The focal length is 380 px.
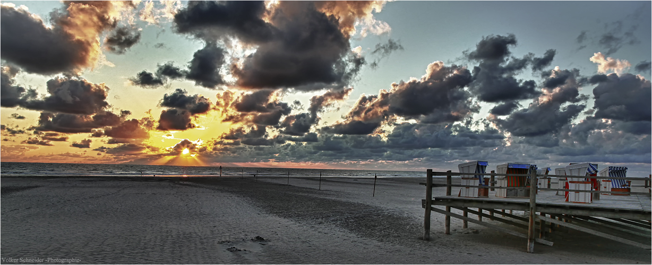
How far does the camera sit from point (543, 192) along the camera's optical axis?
1631 centimetres

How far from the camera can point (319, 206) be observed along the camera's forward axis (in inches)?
827

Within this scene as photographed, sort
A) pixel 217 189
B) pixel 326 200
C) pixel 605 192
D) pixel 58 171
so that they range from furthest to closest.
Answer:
pixel 58 171, pixel 217 189, pixel 326 200, pixel 605 192

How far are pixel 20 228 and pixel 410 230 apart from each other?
44.1 feet

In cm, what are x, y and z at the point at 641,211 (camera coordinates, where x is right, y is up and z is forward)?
(747, -187, 896)

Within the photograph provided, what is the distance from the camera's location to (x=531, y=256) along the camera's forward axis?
9.90 metres

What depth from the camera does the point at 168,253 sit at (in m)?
9.84

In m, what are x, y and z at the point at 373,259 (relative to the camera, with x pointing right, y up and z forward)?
(1.22, -3.27, 9.69)

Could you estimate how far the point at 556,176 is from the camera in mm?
10125

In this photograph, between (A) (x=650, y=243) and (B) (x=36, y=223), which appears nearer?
(A) (x=650, y=243)

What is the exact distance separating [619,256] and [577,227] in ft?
5.18

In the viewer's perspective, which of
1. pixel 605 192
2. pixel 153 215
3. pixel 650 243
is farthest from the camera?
pixel 153 215

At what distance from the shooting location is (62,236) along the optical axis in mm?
11648

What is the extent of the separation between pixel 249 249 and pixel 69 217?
31.2ft

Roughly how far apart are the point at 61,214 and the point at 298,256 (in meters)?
12.0

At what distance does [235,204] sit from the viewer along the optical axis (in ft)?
69.1

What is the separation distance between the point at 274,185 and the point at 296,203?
1786cm

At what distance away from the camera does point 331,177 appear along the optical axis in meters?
72.9

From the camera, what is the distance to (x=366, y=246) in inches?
444

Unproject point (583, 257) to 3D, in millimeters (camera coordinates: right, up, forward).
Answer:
(6736, -3267, 9891)

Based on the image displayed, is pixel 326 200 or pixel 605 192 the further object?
pixel 326 200

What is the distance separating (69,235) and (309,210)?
1039 cm

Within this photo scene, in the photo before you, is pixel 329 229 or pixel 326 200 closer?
pixel 329 229
